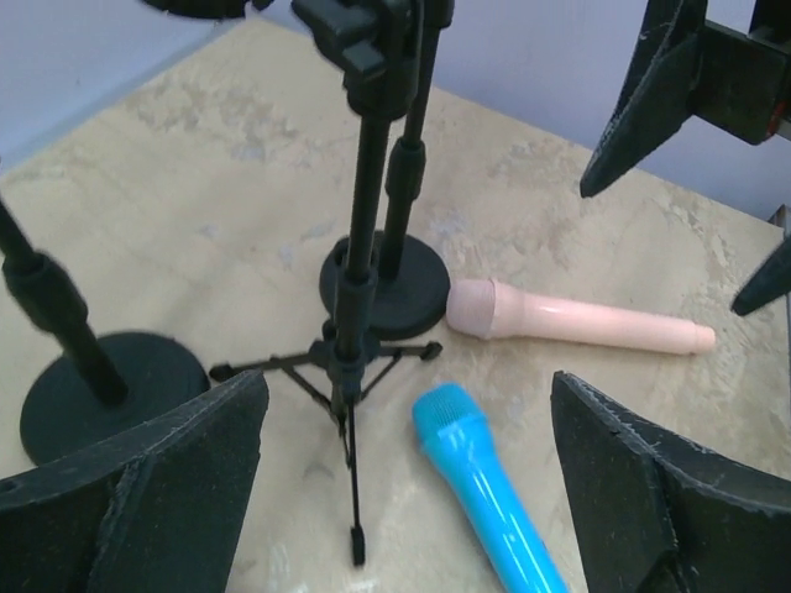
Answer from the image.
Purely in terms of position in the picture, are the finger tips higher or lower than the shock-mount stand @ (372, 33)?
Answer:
In the picture, the finger tips appear lower than the shock-mount stand @ (372, 33).
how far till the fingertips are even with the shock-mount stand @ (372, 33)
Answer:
Only counting the approach direction, the shock-mount stand @ (372, 33) is forward of the fingertip plane by 7 centimetres.
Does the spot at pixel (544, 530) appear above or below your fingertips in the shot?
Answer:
In the shot, the spot at pixel (544, 530) is below the fingertips.
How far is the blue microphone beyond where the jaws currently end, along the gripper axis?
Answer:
The approach depth from the fingertips to the blue microphone is about 8 centimetres.
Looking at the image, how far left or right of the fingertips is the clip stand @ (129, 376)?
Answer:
Centering the tool tip on the clip stand @ (129, 376) calls for a sideways translation of 20 centimetres left.
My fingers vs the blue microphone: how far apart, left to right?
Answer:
The side offset from the fingertips to the blue microphone works out to 2 centimetres right.
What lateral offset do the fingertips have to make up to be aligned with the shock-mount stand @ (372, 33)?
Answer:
The side-to-side move that centers the gripper on the shock-mount stand @ (372, 33) is 1 centimetre left.
